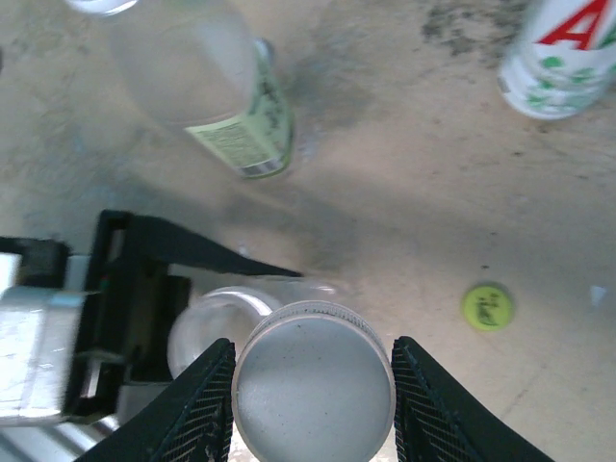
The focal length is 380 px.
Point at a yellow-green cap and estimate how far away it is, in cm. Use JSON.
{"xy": [488, 306], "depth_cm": 24.6}
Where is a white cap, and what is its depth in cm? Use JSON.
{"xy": [313, 390], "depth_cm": 8.5}
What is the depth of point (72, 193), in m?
0.344
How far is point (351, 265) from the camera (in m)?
0.281
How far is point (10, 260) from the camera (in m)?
0.122
